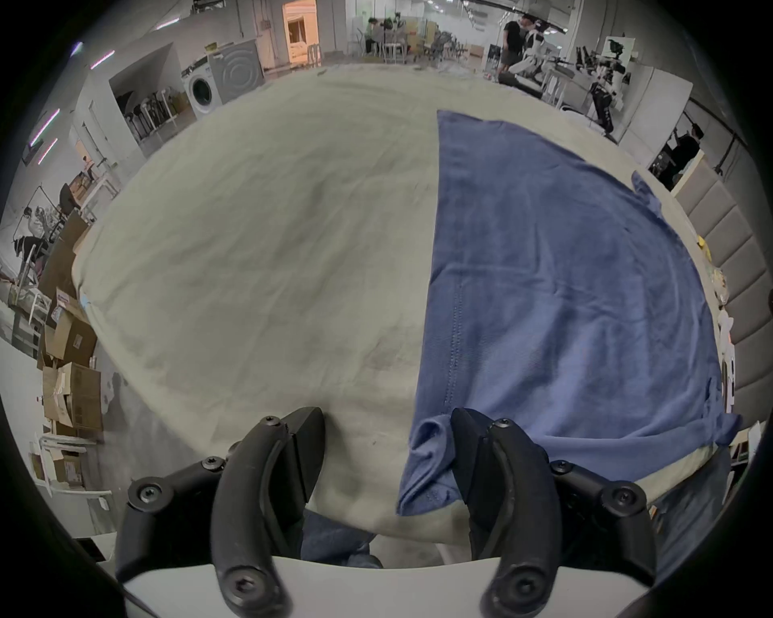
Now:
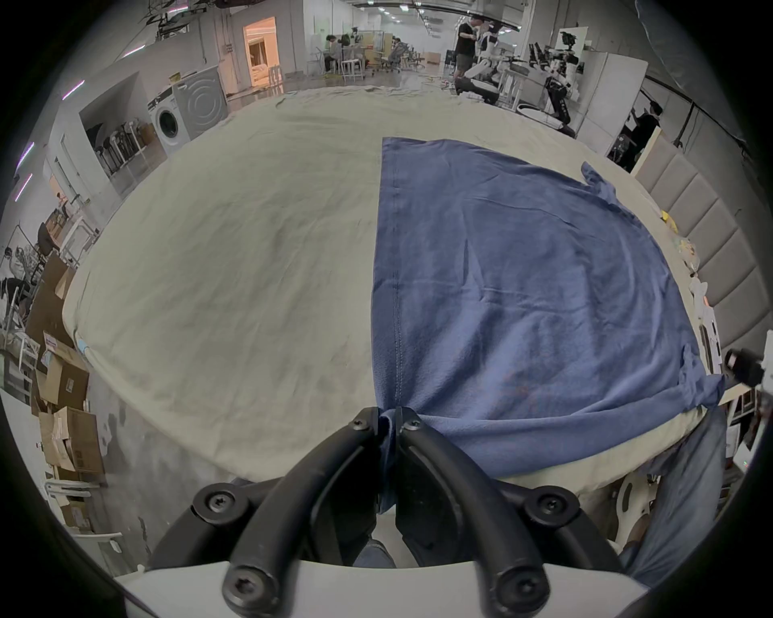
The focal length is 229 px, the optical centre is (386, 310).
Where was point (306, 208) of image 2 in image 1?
[353, 165]
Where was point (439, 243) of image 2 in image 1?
[507, 222]
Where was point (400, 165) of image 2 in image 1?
[458, 137]
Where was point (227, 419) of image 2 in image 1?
[228, 405]
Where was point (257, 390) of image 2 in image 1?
[271, 374]
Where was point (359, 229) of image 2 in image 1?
[417, 192]
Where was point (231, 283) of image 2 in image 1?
[254, 238]
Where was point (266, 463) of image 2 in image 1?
hidden
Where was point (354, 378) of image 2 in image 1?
[404, 371]
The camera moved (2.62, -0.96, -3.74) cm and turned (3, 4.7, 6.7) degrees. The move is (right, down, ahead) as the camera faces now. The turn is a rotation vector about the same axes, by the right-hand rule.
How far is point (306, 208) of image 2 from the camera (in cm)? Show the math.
Match in image 1: (353, 165)
Lens distortion: too large to triangulate
Estimated depth ~ 22.9 cm
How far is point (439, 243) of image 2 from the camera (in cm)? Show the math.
Match in image 1: (507, 222)
Lens distortion: too large to triangulate
Estimated depth ~ 21.1 cm
